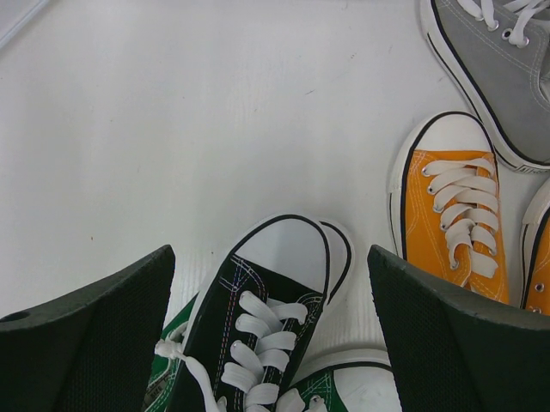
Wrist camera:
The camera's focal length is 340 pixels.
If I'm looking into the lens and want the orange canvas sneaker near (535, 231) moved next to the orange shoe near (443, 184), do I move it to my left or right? right
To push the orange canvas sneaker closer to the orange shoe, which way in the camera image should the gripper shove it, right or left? left
